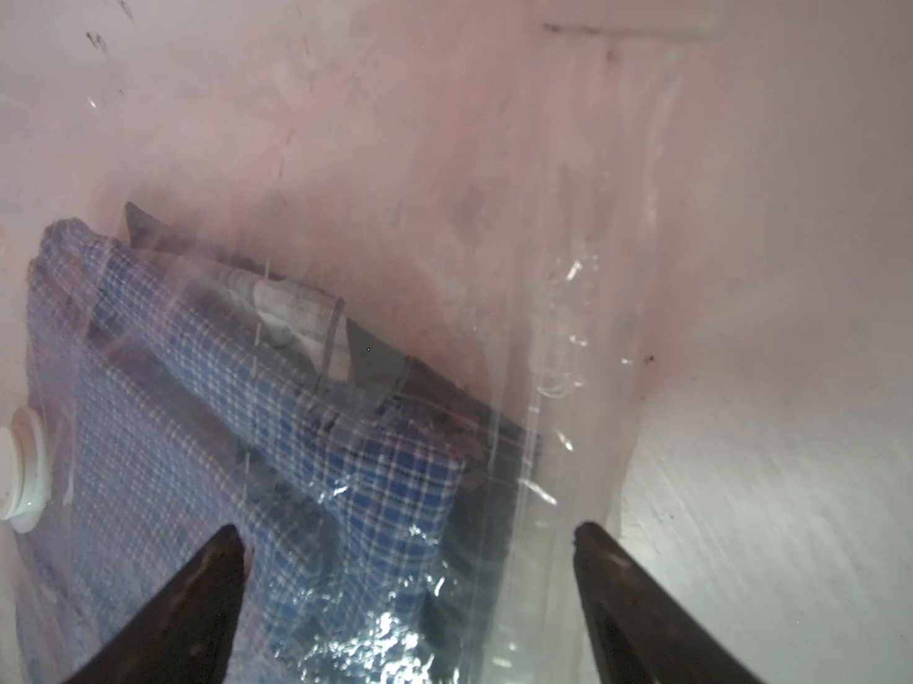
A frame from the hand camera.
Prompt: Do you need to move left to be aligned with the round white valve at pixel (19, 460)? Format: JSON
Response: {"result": true}

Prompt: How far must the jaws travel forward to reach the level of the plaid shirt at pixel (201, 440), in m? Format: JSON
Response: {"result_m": 0.047}

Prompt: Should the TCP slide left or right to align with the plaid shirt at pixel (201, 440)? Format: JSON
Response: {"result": "left"}

